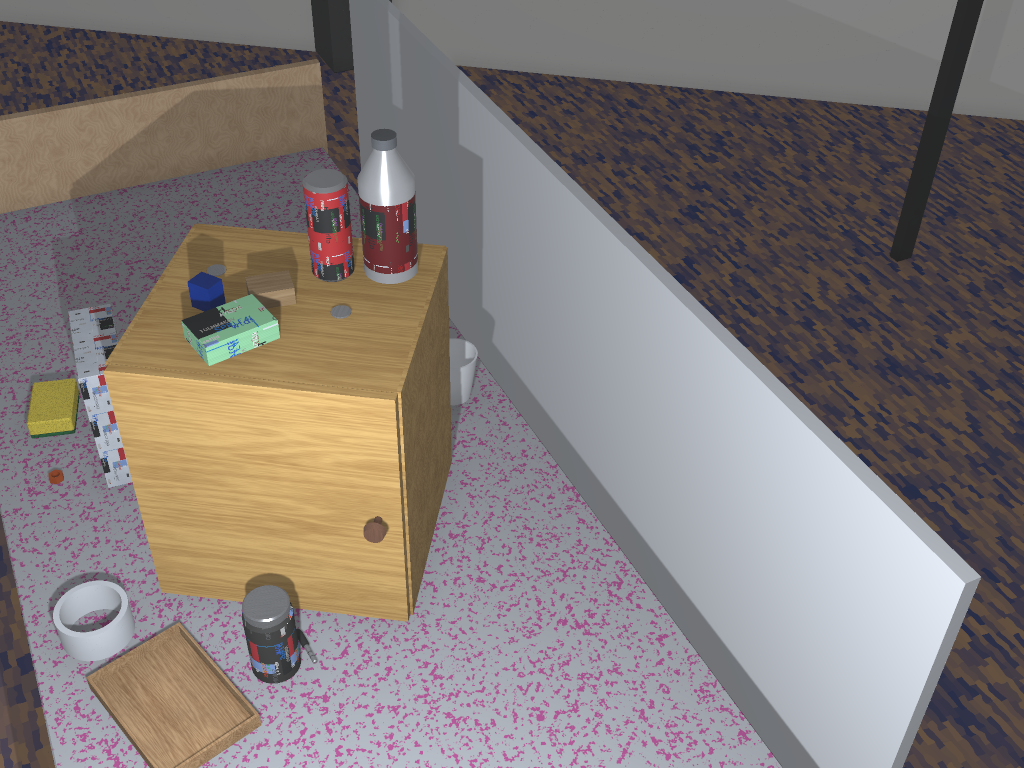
Question: please estimate depth for the sponge at (53, 408)
(Unit: centimetres) Round it.
Answer: 180 cm.

Question: What's the distance from my viewpoint to the bottle at (388, 212) in centimetres? Round it.
Answer: It's about 140 cm away.

Question: What's farther from the viewpoint: the can at (328, 224) or the spot at pixel (953, 416)?
Answer: The spot at pixel (953, 416) sits farther back.

Question: How far away does the spot at pixel (716, 237) sit from the point where this was shot in centimetres? Round it.
Answer: About 355 cm from the camera.

Question: Is the jar at (271, 634) more distant from the camera than 300 cm? Reply YES or NO.
Answer: NO

Question: Guess how far the spot at pixel (172, 529) is from the lens. (Unit: centimetres) Round it.
Answer: Looks like 148 cm.

Question: what depth is the spot at pixel (502, 515) at
(Unit: centimetres) Round it.
Answer: Maybe 169 cm.

